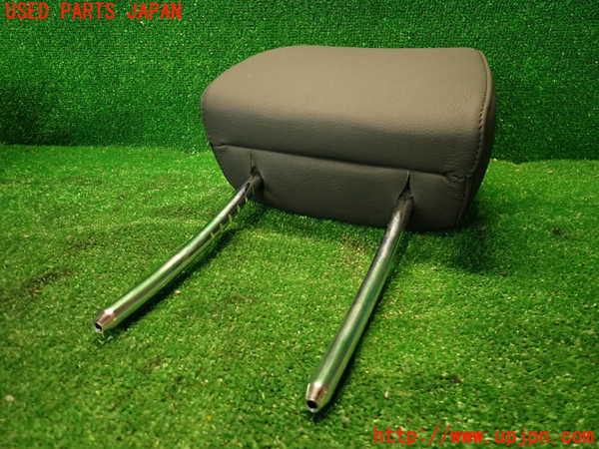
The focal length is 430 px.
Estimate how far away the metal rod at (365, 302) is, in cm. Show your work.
Edges: (412, 204), (309, 411)
Actual size ~ 15.5 cm
Apparent size = sqrt((412 - 309)**2 + (411 - 204)**2) = 231 px
Distance = focal length * actual size / apparent size = 430 * 15.5 / 231 = 28.9 cm
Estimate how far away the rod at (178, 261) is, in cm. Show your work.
Edges: (96, 332), (261, 181)
Actual size ~ 17.9 cm
Apparent size = sqrt((261 - 96)**2 + (332 - 181)**2) = 224 px
Distance = focal length * actual size / apparent size = 430 * 17.9 / 224 = 34.4 cm
